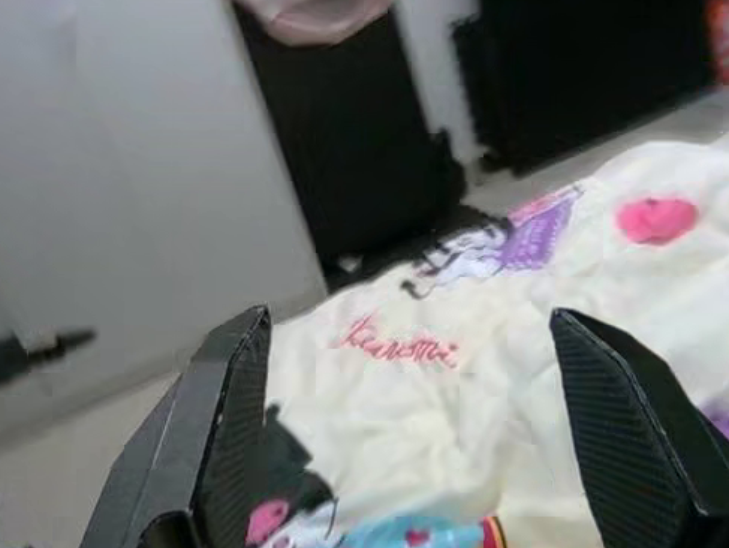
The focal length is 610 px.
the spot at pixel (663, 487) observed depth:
3.0 inches.
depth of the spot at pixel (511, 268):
25.7 inches.
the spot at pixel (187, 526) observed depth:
2.7 inches.
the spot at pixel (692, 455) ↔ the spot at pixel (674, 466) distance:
0.1 inches.
